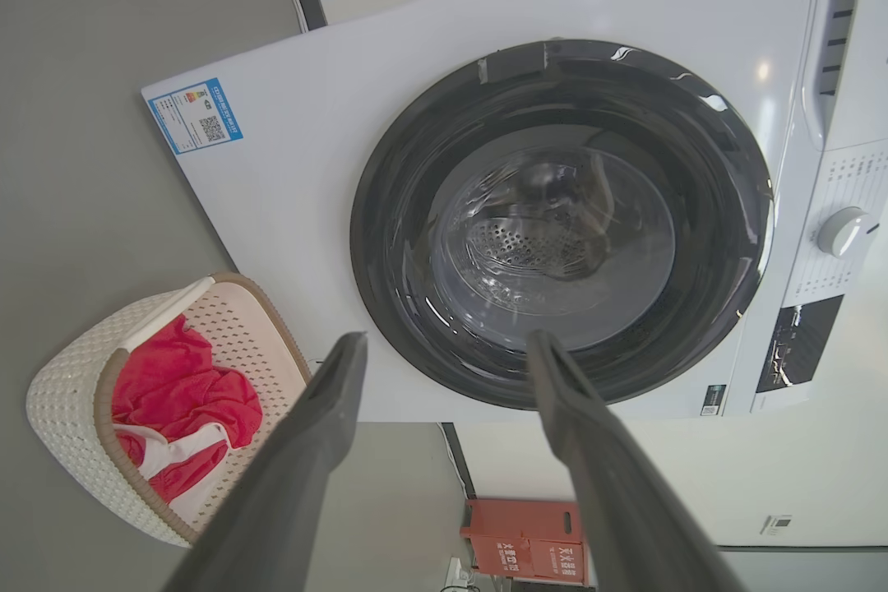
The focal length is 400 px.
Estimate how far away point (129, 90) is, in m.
0.501
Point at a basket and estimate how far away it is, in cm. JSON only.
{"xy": [225, 305], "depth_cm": 50.2}
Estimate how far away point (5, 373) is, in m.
0.356
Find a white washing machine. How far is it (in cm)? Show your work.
Location: (484, 171)
Endpoints: (205, 210), (880, 210)
Size in the image = 880 - 205 = 675 px
True size: about 84.6 cm
Distance = focal length * true size / size in the image = 400 * 84.6 / 675 = 50.1 cm
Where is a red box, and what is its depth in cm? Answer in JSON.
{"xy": [524, 533], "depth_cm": 162.8}
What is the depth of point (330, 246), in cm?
56.4
